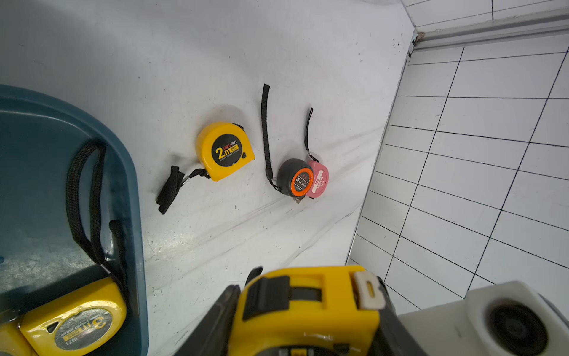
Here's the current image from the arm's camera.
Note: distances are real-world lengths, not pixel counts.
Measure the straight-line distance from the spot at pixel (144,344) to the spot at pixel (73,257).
around 9.9 cm
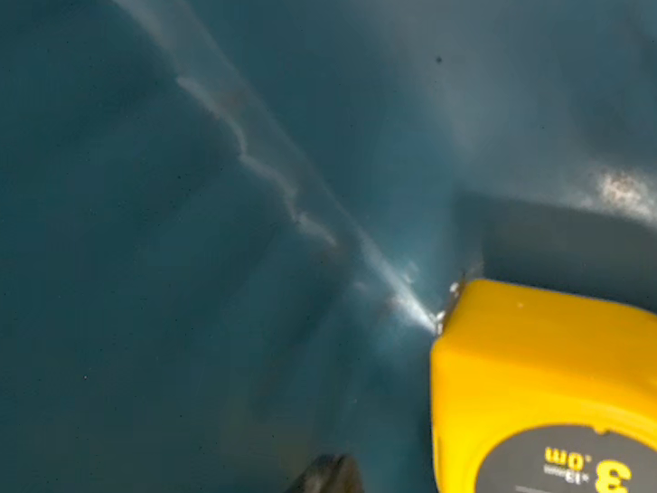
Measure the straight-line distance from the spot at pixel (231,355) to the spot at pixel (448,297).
around 3.7 cm
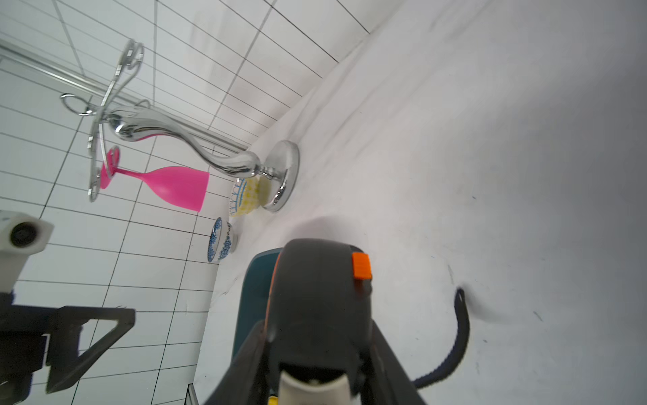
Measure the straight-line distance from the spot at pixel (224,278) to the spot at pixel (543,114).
around 71.1 cm
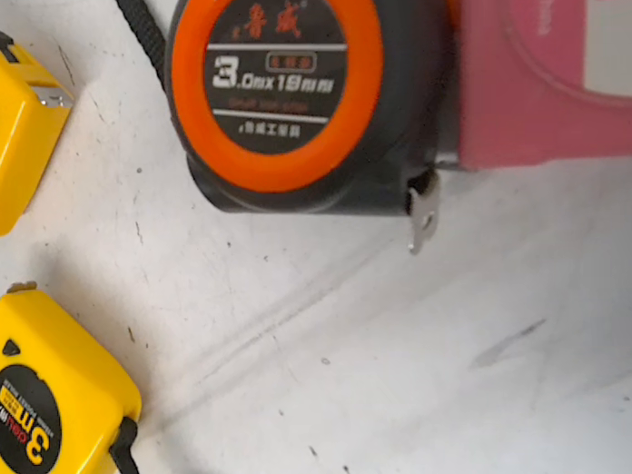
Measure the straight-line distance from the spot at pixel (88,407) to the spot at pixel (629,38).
around 14.8 cm
